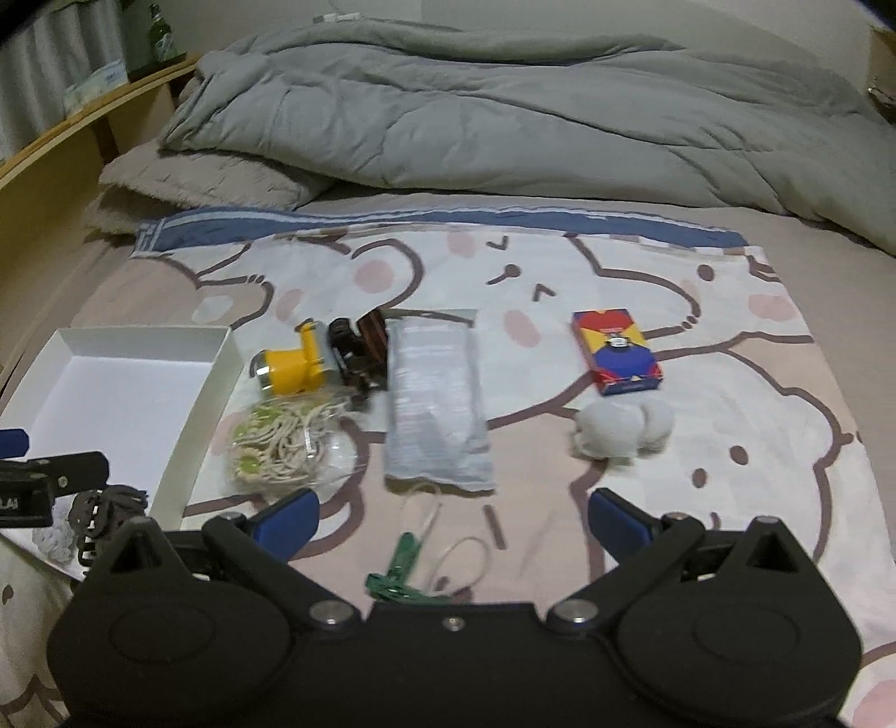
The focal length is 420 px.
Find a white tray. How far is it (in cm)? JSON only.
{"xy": [141, 395], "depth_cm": 36.0}
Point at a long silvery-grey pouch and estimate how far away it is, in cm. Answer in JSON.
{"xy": [437, 438], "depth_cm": 29.5}
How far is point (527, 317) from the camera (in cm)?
39.9
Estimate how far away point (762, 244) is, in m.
0.494
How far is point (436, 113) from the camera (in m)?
0.570
